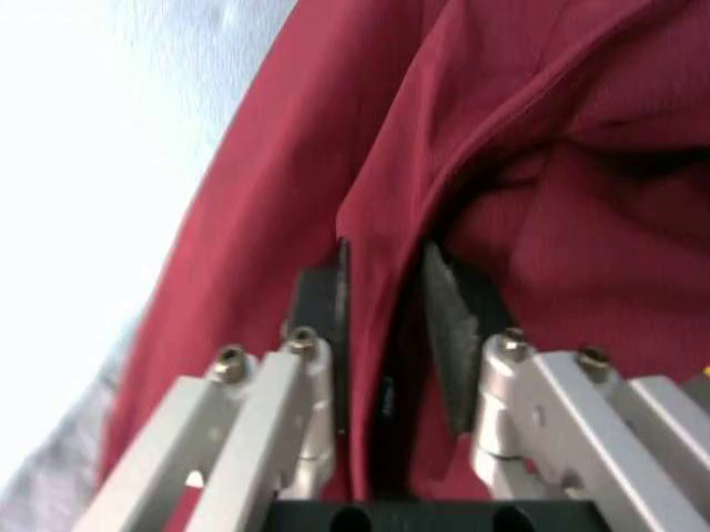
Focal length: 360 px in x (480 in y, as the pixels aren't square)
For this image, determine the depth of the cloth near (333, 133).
approx. 6.2 inches
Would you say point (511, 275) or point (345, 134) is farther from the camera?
point (345, 134)
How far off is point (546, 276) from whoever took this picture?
approx. 5.2 inches
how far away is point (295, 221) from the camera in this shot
approx. 6.3 inches
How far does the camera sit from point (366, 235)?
approx. 5.8 inches
